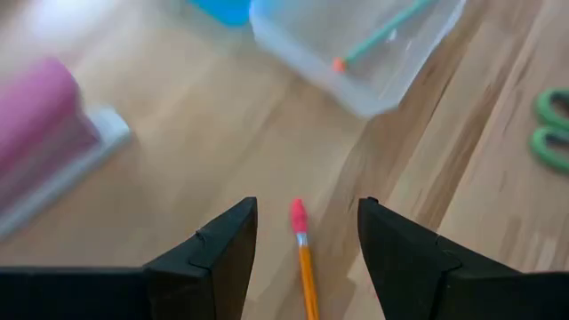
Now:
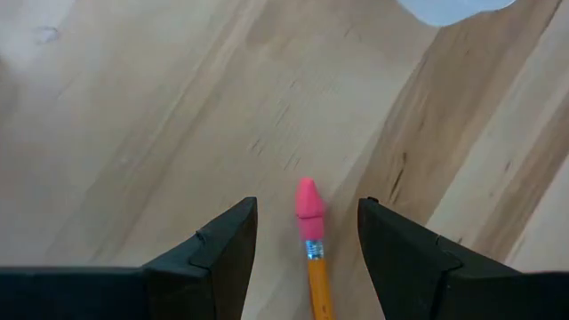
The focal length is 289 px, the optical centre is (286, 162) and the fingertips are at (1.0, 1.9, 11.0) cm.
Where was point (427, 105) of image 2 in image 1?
[364, 163]
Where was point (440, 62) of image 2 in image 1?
[369, 139]
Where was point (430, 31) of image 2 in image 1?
[362, 123]
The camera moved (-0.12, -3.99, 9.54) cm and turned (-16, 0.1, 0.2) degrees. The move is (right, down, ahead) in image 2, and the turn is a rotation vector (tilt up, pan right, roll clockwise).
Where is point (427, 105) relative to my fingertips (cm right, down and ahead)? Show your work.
In image 1: (364, 163)
Lens distortion: small
Corrected for the turn = (364, 163) rotated by (16, -0.1, -0.2) degrees = (366, 80)
Disparity in x = 366 − 427 = -61 px
Pixels from centre = 366 − 286 = 80 px
Depth = (focal length × move right − pixels from centre × move ahead) / disparity = (289 × (-0.12) − 80 × 9.54) / (-61) = (-34.68 − 763.2) / (-61) = -797.88 / (-61) = 13.1 cm
Right of the camera = (x − centre x) × depth / focal length = (427 − 286) × 13.1 / 289 = 6.4 cm
Down from the camera = (y − centre y) × depth / focal length = (105 − 162) × 13.1 / 289 = -2.6 cm
Offset = (right, down, depth) − fingertips = (6.4, -2.6, 13.1) − (1.0, 1.9, 11.0) = (5.4, -4.5, 2.1) cm
Between the fingers? no
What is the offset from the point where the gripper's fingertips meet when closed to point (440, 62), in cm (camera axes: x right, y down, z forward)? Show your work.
In image 1: (369, 139)
Lens distortion: small
Corrected for the turn = (369, 139) rotated by (16, -0.1, -0.2) degrees = (374, 53)
Disparity in x = 374 − 440 = -66 px
Pixels from centre = 374 − 286 = 88 px
Depth = (focal length × move right − pixels from centre × move ahead) / disparity = (289 × (-0.12) − 88 × 9.54) / (-66) = (-34.68 − 839.52) / (-66) = -874.2 / (-66) = 13.2 cm
Right of the camera = (x − centre x) × depth / focal length = (440 − 286) × 13.2 / 289 = 7.0 cm
Down from the camera = (y − centre y) × depth / focal length = (62 − 162) × 13.2 / 289 = -4.6 cm
Offset = (right, down, depth) − fingertips = (7.0, -4.6, 13.2) − (1.0, 1.9, 11.0) = (6.0, -6.5, 2.2) cm
Between the fingers? no
